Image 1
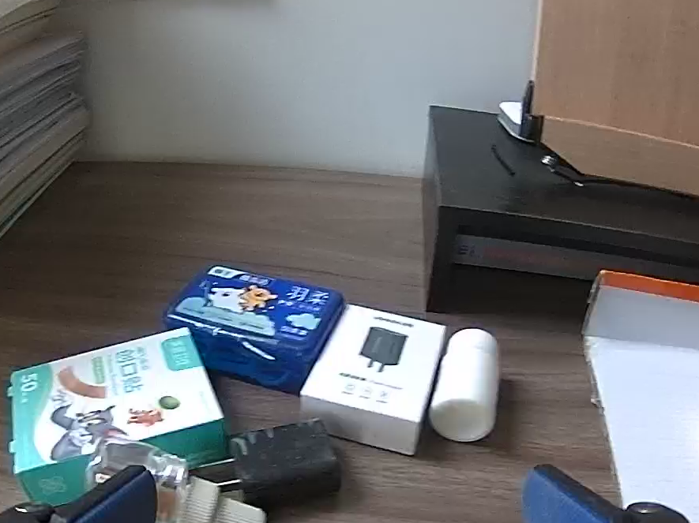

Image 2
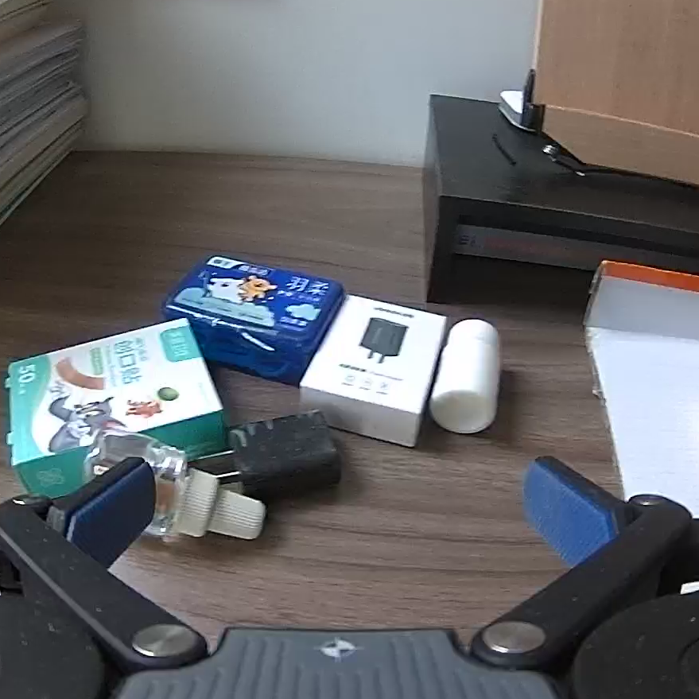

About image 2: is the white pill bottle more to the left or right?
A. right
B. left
A. right
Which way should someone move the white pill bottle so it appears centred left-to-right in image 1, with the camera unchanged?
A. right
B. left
B. left
